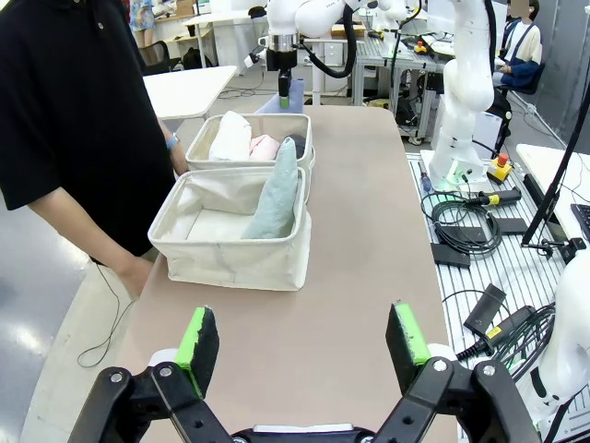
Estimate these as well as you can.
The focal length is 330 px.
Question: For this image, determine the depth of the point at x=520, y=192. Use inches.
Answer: 38.2

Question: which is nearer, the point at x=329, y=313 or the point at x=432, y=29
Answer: point at x=329, y=313

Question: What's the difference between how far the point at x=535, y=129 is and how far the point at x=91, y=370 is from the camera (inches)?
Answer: 62.1

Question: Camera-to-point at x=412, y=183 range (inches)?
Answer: 33.0

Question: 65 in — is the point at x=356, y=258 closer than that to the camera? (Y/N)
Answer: Y.

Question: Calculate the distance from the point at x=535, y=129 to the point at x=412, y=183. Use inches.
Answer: 129.8

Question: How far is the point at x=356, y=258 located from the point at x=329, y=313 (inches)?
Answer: 5.5

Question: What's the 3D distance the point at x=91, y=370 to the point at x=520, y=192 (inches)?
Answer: 79.4

